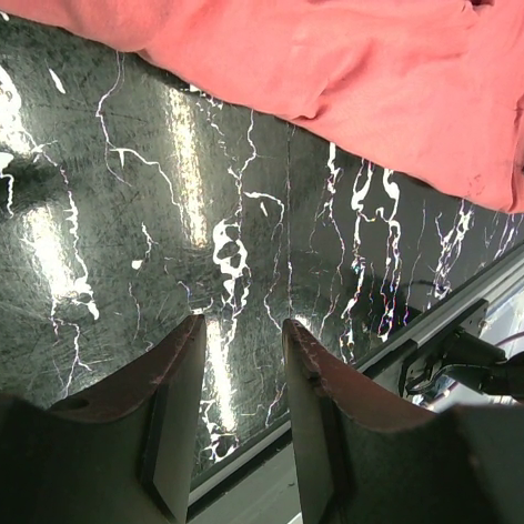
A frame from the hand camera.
- Quick one: is the pink cloth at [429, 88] leftward of the tool tip? Format: JSON
- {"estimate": false}
- If the gripper moves 100 millimeters in the direction it points, is it still short of the pink cloth, or not? Format: JSON
- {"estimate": true}
